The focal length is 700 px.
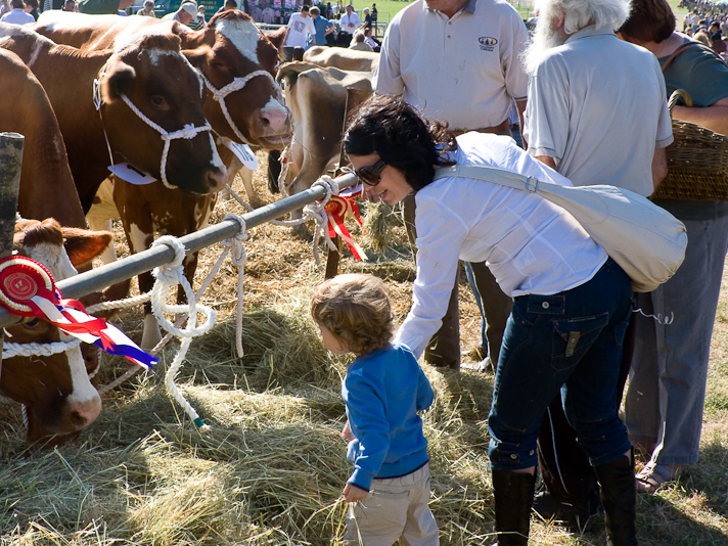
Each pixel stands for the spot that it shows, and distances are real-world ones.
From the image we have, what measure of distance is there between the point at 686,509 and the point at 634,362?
0.69 metres

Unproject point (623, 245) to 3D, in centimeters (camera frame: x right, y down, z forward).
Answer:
(80, -8, 217)

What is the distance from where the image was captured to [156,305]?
1.89 m

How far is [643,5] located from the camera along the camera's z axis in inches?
113

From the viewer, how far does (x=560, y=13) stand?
2.59m

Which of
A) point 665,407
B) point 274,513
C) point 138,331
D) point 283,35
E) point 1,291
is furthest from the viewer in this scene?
point 283,35

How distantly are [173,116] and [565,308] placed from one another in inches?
95.1

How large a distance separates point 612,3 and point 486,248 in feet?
3.55

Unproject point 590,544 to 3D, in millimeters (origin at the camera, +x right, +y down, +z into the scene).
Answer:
(886, 1062, 2735)

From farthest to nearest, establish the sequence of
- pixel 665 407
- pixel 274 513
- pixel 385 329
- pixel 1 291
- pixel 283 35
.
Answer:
pixel 283 35 > pixel 665 407 > pixel 274 513 > pixel 385 329 > pixel 1 291

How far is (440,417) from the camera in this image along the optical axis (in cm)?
355

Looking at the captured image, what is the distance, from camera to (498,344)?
367 centimetres

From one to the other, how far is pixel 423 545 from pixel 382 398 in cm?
57

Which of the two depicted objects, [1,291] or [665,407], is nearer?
[1,291]

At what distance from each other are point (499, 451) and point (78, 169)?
302 centimetres

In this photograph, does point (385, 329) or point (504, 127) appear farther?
point (504, 127)

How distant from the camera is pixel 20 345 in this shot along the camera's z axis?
217 cm

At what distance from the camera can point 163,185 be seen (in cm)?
405

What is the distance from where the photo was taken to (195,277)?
5567mm

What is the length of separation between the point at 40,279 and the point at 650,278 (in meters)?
1.78

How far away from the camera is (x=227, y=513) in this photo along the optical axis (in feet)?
7.69

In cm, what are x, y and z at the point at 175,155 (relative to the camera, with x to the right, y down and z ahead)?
(-99, -61, 365)

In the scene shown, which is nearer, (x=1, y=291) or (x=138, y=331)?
(x=1, y=291)
